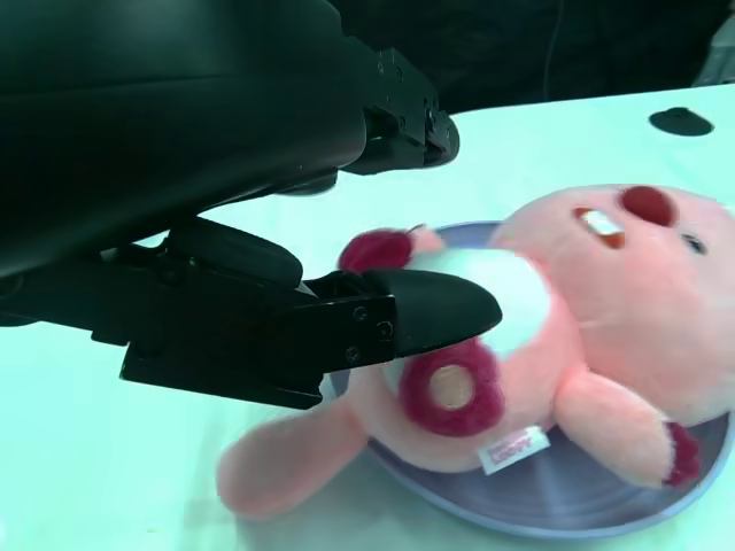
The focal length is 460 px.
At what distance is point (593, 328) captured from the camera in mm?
167

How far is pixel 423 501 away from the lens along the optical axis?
0.217 m

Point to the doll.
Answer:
[574,320]

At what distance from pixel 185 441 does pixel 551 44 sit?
0.803 m

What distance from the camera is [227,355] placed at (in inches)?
3.56

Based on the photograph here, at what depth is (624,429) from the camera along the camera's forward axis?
0.143 meters

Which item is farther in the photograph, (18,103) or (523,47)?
(523,47)

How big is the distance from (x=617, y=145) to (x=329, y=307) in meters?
0.470

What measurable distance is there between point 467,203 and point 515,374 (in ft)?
0.896

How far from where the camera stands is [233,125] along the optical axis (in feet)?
0.225

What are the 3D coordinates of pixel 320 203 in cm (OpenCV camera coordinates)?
(-4.7, -6.4, 40.8)

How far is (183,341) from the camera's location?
0.086 m

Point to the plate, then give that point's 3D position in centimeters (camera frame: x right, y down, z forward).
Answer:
[598,511], at (10.0, 10.5, 20.0)

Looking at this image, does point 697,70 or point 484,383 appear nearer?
point 484,383

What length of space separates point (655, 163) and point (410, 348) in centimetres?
43.9

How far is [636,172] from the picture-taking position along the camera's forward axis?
1.398 feet

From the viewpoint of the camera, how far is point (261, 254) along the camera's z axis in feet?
0.326

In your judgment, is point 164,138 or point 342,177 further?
point 342,177

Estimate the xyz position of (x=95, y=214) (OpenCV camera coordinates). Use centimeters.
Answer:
(-3.8, -0.8, 6.2)
